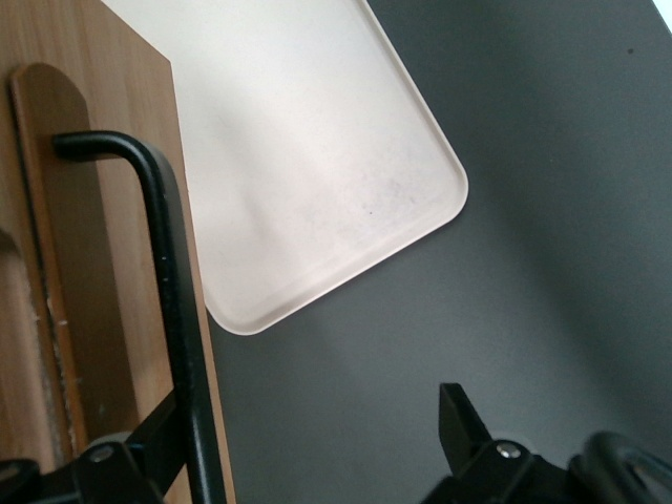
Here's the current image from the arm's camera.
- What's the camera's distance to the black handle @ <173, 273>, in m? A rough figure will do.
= 0.12
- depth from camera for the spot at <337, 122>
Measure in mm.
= 367
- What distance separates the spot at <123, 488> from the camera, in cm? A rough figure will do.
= 8
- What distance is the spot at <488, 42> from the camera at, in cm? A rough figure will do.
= 35
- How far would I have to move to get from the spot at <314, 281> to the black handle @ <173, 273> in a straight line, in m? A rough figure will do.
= 0.27
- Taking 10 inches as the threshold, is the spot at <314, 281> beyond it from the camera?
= yep
